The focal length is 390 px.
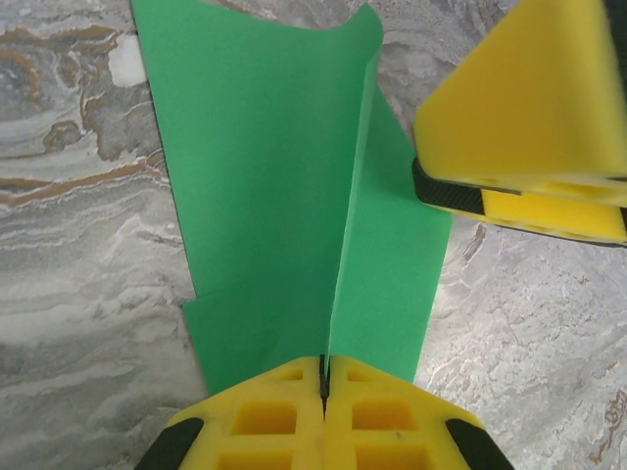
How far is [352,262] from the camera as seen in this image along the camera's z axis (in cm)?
13.3

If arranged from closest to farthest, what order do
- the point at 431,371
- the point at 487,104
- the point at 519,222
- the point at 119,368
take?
the point at 487,104 < the point at 119,368 < the point at 519,222 < the point at 431,371

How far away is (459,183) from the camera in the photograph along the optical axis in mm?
81

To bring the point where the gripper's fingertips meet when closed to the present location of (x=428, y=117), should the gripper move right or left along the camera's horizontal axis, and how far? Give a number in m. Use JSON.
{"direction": "right", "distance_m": 0.022}

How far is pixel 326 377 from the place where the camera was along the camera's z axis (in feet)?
0.258

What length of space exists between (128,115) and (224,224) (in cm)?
4.1

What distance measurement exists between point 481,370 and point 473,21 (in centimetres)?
20.4

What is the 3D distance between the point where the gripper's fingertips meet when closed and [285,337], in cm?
2.5

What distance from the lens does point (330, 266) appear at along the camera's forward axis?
0.128 metres

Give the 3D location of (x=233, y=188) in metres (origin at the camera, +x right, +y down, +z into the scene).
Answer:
(-0.026, -0.014, 0.118)

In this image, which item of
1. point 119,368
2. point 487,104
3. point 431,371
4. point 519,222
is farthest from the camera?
point 431,371

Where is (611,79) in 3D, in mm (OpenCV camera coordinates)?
(42, -22, 55)

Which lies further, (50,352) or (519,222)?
(519,222)

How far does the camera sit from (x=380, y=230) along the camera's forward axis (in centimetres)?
14.2

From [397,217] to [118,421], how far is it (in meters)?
0.109

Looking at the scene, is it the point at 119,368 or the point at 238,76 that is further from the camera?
the point at 238,76

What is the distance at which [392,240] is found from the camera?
0.144 metres

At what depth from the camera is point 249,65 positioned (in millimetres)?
133

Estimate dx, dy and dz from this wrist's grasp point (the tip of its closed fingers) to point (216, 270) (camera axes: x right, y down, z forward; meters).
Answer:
(-0.030, -0.025, 0.017)

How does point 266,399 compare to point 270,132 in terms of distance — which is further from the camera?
point 270,132

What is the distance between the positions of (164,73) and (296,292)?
7.8 centimetres

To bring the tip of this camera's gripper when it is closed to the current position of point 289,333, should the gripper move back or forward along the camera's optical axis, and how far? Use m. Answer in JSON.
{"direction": "forward", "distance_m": 0.022}

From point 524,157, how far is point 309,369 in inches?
2.30

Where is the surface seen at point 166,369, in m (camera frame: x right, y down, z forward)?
(-0.038, 0.034, 0.097)

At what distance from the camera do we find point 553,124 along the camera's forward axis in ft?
0.191

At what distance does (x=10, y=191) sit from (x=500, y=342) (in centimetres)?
17.8

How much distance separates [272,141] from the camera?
5.10 inches
